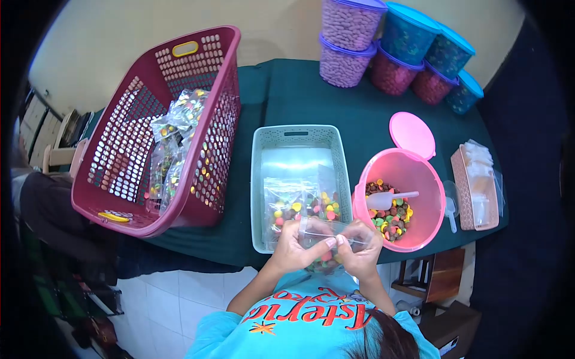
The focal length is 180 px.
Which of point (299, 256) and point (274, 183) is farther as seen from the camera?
point (274, 183)

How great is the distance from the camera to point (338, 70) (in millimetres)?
559

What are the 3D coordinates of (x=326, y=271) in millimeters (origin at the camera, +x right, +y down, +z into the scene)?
(61, 175, 294)

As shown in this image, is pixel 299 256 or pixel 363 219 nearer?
pixel 299 256

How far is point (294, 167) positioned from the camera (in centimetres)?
50.8

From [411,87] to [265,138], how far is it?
65.7cm

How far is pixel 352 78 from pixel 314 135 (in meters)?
0.298

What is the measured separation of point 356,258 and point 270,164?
0.365 meters

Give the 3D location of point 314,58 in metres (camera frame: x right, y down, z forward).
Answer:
(0.096, -0.497, 0.673)

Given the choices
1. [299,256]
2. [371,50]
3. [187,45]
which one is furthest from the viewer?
[371,50]

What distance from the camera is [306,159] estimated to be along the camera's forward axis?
521mm

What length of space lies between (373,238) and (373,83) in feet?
2.102

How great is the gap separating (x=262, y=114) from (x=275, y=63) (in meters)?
0.286

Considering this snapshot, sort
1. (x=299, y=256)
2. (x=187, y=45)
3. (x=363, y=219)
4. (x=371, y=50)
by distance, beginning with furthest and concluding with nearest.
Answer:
(x=371, y=50) → (x=187, y=45) → (x=363, y=219) → (x=299, y=256)

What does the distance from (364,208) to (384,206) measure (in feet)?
0.493

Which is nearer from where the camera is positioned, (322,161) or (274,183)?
(274,183)

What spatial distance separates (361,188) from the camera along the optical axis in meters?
0.315

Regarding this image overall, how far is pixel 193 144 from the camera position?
0.779 ft

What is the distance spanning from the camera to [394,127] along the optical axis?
0.556m

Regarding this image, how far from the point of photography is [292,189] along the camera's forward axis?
0.435m

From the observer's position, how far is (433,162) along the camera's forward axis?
20.14 inches

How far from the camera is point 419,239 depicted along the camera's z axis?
347 millimetres

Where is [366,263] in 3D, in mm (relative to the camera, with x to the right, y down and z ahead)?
(100, 121, 211)
